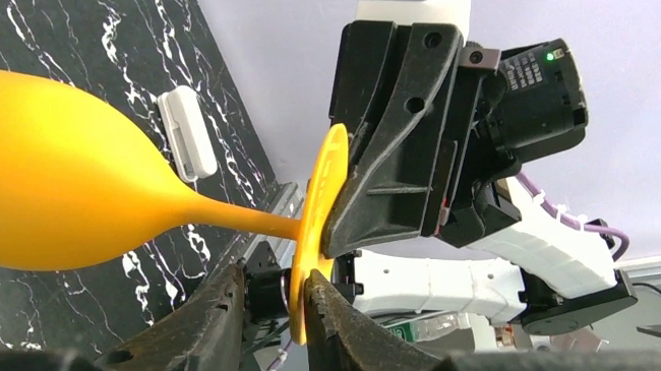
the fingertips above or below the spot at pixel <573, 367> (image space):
above
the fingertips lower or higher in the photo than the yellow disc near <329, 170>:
lower
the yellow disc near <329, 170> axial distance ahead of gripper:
3 cm
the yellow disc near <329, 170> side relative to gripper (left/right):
right
